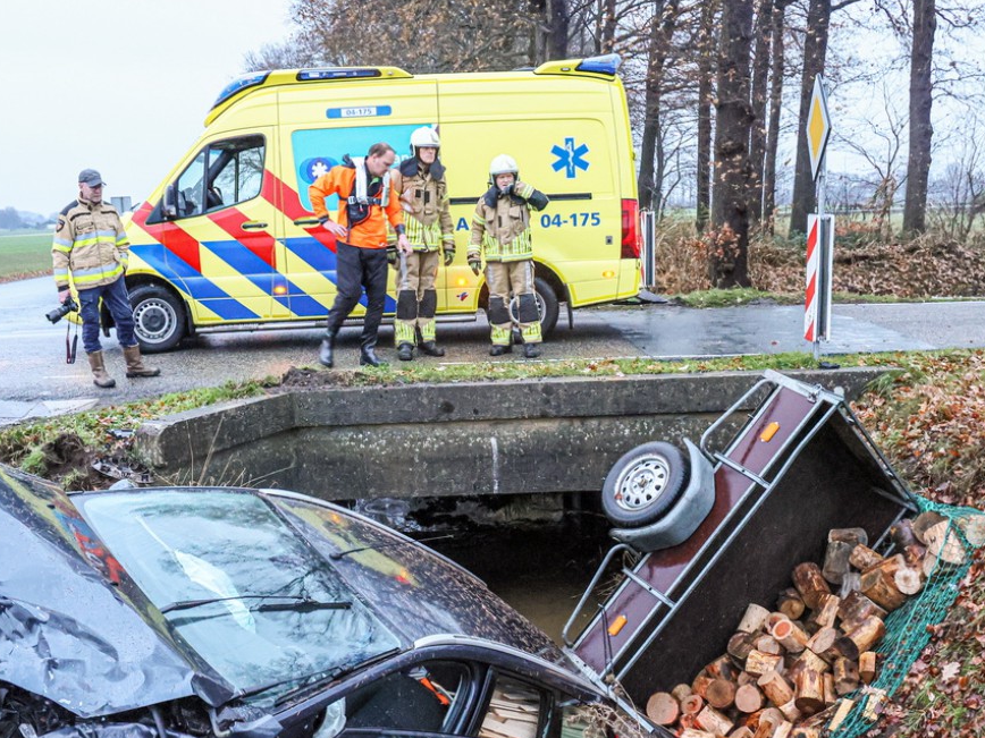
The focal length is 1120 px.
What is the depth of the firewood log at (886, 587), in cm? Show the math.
Edges: (862, 574), (901, 606)
Real size ≈ 30.9 cm
Apparent size = √((901 - 862)² + (606 - 574)²) = 50 px
Depth = focal length · real size / apparent size = 1120 · 30.9 / 50 = 692.2 cm
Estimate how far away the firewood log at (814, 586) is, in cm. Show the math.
Edges: (797, 564), (822, 606)
Real size ≈ 31.7 cm
Apparent size = √((822 - 797)² + (606 - 564)²) = 49 px
Depth = focal length · real size / apparent size = 1120 · 31.7 / 49 = 724.6 cm
